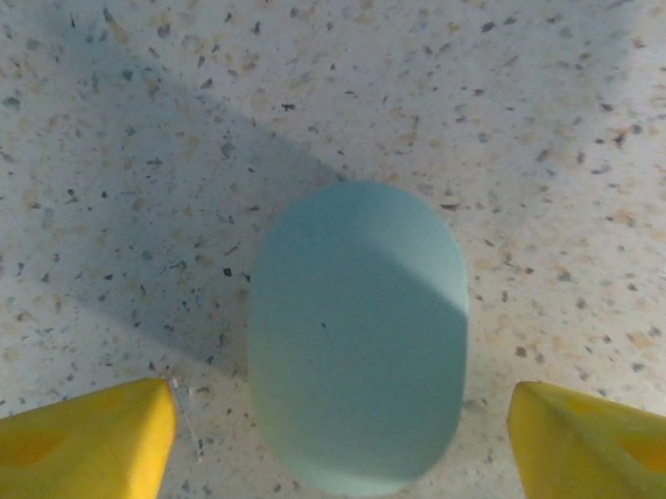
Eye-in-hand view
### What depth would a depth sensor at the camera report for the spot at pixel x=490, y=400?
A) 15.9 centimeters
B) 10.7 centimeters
B)

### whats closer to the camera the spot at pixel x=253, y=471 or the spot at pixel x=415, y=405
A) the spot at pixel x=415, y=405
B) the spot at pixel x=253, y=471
A)

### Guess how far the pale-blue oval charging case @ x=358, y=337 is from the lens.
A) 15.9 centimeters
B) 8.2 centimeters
B)

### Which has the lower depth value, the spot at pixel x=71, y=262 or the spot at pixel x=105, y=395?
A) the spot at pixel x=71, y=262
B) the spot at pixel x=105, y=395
B)

